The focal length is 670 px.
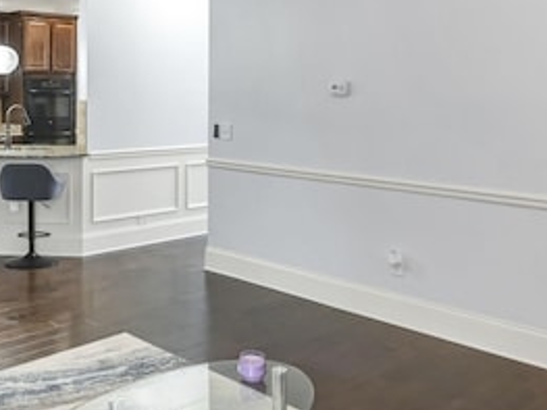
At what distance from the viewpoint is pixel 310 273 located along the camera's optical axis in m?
4.96

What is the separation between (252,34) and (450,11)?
1522mm

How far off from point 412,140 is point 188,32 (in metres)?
2.89

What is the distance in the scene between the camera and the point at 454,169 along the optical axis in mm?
4228

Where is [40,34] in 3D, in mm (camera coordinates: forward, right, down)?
(8482, -3129, -2294)

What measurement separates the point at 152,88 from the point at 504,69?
326cm

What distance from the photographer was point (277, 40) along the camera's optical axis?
16.1ft

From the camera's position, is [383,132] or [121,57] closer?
[383,132]

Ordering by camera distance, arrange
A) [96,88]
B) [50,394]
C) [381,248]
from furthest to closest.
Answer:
1. [96,88]
2. [381,248]
3. [50,394]

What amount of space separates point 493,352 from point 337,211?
4.12 feet

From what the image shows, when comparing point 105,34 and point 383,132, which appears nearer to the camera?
point 383,132

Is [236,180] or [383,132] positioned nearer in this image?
[383,132]

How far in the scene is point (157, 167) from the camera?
6.34 metres

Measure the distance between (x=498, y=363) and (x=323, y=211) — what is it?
4.68ft

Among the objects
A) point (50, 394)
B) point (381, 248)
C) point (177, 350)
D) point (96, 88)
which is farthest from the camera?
point (96, 88)

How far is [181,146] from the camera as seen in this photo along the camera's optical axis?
256 inches

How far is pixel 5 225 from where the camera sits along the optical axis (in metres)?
5.77

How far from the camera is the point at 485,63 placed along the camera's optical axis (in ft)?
13.1

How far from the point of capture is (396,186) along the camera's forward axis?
4.46 m

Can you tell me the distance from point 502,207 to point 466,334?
2.56ft

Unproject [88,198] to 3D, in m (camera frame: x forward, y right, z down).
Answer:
(5.82, -1.66, -0.05)

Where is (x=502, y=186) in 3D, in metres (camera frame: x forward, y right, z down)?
(4.06, 1.24, -0.13)

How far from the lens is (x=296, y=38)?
15.8 feet
